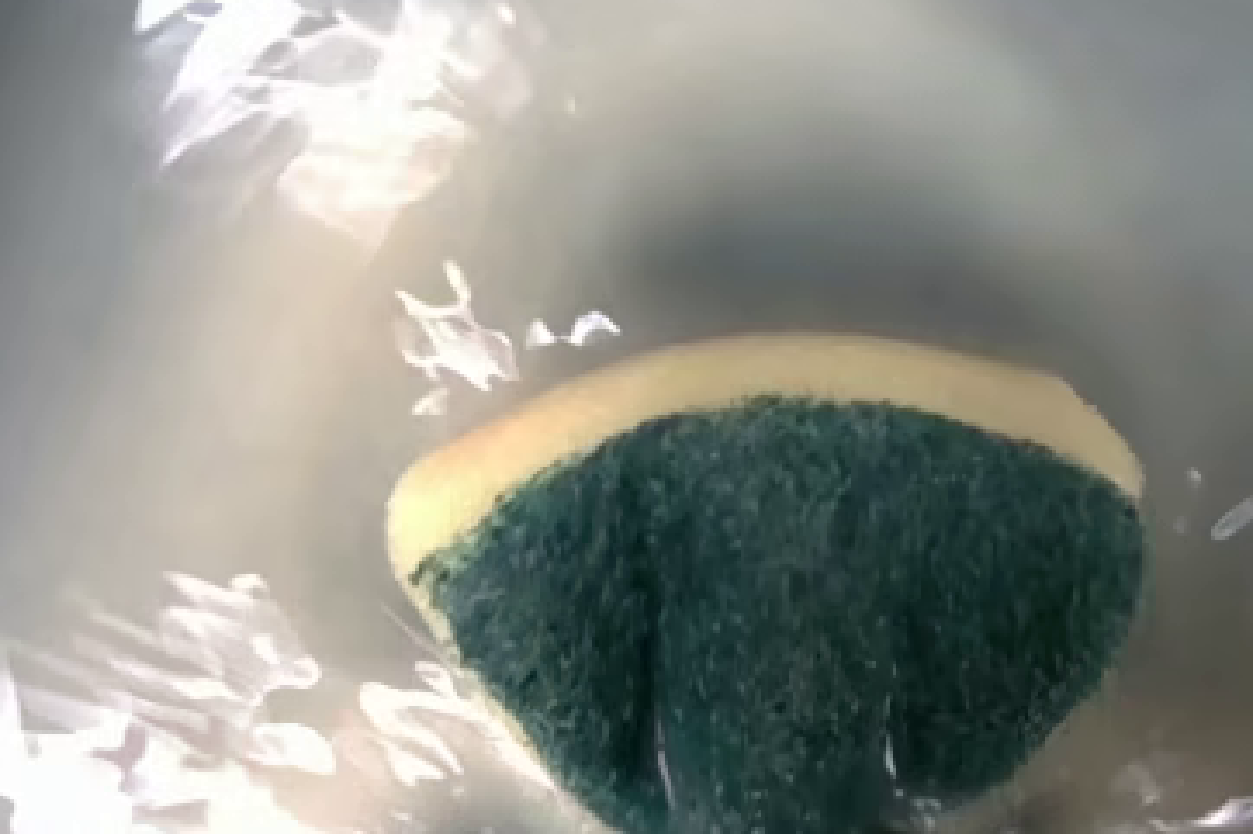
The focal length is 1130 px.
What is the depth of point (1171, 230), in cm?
10.3
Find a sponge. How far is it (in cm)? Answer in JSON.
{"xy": [780, 621], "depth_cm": 8.5}
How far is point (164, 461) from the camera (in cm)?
9.8
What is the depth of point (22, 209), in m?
0.095
